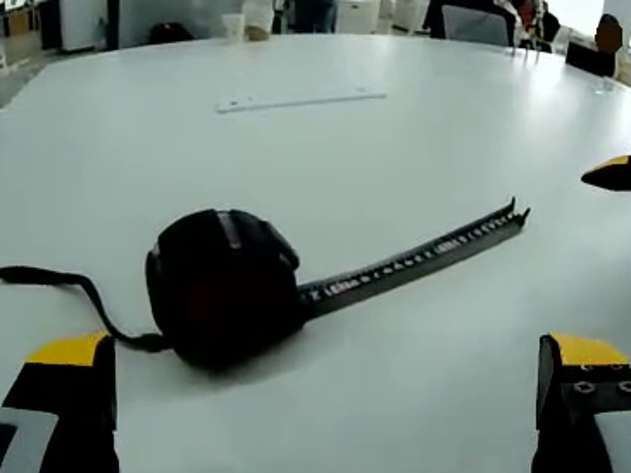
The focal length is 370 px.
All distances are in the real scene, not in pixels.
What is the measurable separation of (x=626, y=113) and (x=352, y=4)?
124.73 inches

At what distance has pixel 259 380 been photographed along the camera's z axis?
218mm

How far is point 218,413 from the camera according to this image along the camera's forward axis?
0.649 feet

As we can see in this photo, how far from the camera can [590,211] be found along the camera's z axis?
0.37m

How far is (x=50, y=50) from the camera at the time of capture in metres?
3.67

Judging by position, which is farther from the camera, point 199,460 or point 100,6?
point 100,6

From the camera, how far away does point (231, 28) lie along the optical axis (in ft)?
3.02

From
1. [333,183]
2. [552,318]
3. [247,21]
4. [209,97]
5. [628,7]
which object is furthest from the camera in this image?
[628,7]

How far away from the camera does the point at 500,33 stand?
141.9cm

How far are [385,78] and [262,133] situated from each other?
0.41 metres

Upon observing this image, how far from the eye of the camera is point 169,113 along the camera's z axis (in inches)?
20.73

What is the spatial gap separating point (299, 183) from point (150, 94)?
16.01 inches

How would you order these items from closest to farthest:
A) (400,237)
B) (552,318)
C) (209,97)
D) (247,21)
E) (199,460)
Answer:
(199,460)
(552,318)
(400,237)
(209,97)
(247,21)

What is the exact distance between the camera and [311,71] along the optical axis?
74.6cm

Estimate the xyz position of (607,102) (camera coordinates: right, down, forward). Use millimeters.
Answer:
(1002, -410, 884)

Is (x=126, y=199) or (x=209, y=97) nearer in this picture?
(x=126, y=199)

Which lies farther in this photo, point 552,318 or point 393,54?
point 393,54

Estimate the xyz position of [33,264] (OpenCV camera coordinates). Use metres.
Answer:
(-0.260, 0.040, 0.263)

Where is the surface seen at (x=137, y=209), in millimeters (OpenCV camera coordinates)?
(-180, -21, 337)

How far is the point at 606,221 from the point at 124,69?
99.8cm

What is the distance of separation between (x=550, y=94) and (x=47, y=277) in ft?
3.79

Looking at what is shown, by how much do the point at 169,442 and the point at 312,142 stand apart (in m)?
0.39

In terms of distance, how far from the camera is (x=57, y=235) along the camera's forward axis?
0.29 meters
